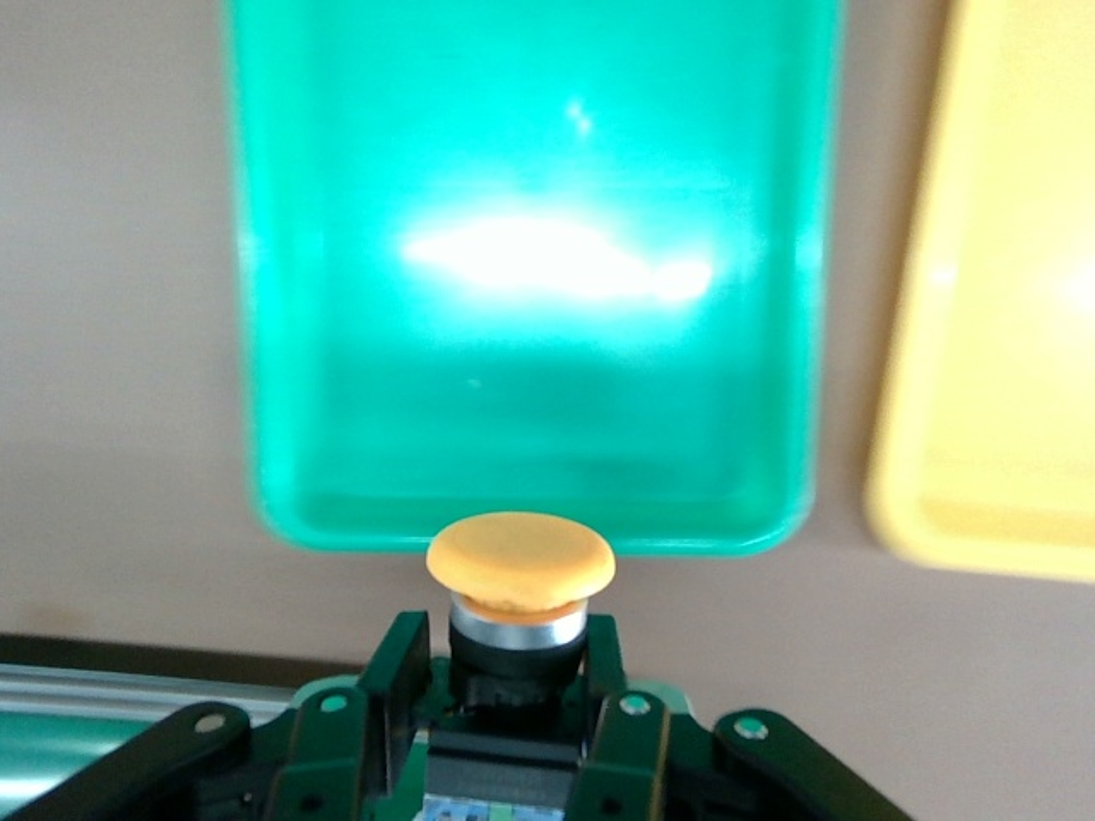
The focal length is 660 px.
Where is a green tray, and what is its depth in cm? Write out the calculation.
Position in the image: (534, 218)
Opposite edges: (243, 277), (822, 277)
Size in pixels = 822 - 243 = 579 px
Actual size ~ 25.4 cm
Distance from the camera = focal length * actual size / size in pixels = 660 * 25.4 / 579 = 29.0 cm
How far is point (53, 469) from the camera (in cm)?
32.9
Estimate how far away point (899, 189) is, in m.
0.30
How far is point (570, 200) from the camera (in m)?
0.31
